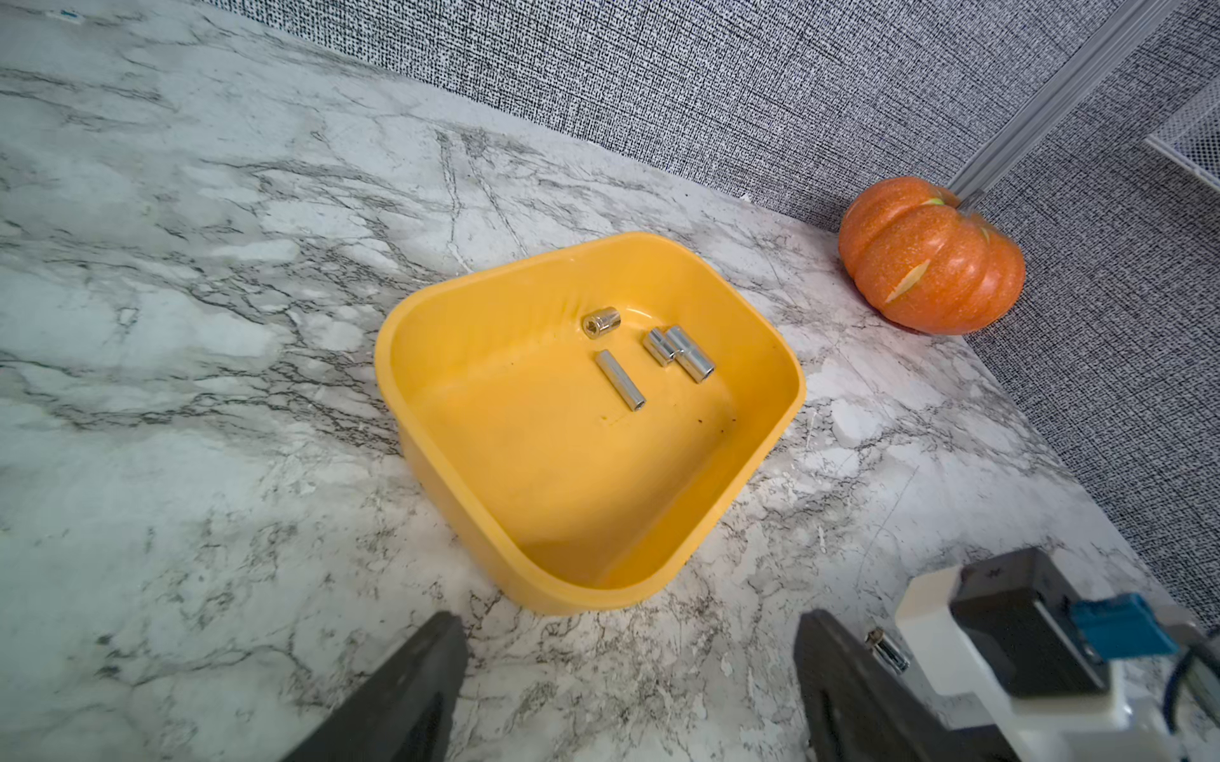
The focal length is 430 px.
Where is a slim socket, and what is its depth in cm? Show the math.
Pixel: (607, 363)
Opposite edges: (599, 352), (640, 408)
Span in the image = √((640 - 599)² + (408 - 352)²) = 69 px
True span ≈ 4.5 cm
Distance from the camera = focal length × true span / span in the image = 430 × 4.5 / 69 = 28.0 cm
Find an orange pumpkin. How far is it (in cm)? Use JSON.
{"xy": [934, 265], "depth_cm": 46.4}
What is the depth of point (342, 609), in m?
0.165
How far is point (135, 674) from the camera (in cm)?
13.6
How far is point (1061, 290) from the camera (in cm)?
57.5
